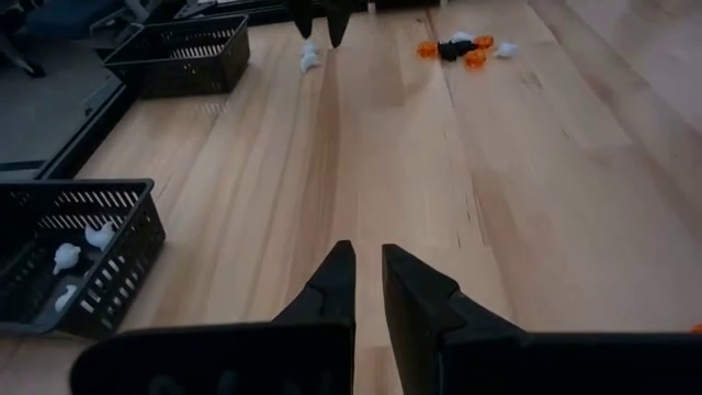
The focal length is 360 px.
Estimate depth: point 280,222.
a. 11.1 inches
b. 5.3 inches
a.
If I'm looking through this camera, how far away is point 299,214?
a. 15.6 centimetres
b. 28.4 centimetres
b.
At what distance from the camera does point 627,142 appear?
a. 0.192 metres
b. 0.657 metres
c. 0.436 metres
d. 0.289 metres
d.
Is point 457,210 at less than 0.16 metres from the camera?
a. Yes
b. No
b.
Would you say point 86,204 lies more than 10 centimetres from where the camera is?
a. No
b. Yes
b.
